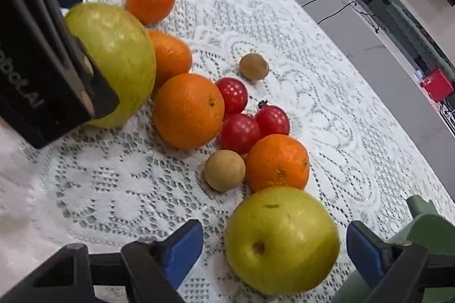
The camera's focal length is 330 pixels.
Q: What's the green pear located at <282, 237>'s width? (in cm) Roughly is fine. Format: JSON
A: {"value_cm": 6}
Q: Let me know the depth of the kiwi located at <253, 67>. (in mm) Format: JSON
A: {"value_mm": 291}
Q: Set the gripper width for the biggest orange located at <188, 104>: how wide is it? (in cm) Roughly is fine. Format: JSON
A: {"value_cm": 4}
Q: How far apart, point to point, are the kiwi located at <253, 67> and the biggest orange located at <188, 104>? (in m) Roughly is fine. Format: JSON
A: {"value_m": 0.12}
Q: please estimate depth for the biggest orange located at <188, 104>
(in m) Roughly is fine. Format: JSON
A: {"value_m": 0.18}
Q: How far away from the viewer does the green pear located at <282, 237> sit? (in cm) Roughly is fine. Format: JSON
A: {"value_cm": 15}
